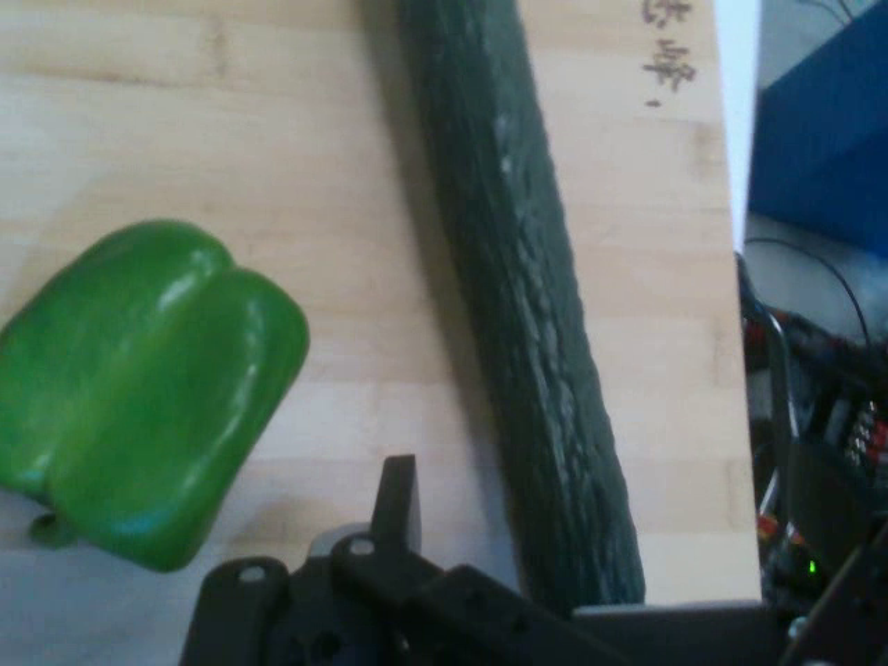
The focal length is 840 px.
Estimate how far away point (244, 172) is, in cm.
26.5
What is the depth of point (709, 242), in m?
0.30
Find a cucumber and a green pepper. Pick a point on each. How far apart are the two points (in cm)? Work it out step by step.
Cucumber: pixel (534, 307), depth ≈ 24.2 cm
Green pepper: pixel (146, 404), depth ≈ 19.2 cm
Difference across the image ≈ 9.7 cm
Depth difference = 24.2 - 19.2 = 5.0 cm
Straight-line distance = √(difference across the image² + depth difference²) = √(9.7² + 5.0²) = 10.9 cm
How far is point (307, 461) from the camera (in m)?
0.25
